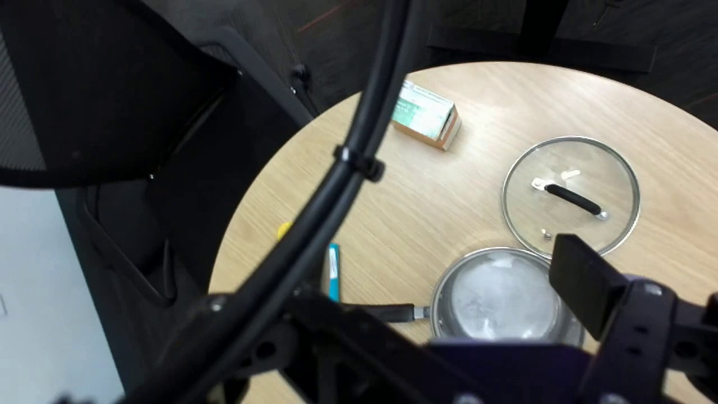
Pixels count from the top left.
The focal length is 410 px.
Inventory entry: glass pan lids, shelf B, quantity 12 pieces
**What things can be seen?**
A round wooden table with a saucepan, a glass lid and a small box, plus a black chair and some black cables.

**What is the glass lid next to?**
The glass lid lies on the table next to the saucepan.

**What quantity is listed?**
12 pieces

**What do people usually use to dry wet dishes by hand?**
A dish towel

**Distance from camera to the orange-and-green box @ [426, 115]: does it exceed 300 mm? Return a boolean.**
true

**Give me the depth of the steel saucepan @ [505, 297]. (in millimeters)**
581

**Please verify whether the lens is less than 2000 mm from the spot at [507, 22]. Return a boolean.**
true

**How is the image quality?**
The picture is a bit soft and grainy, with a bright table against a dark floor.

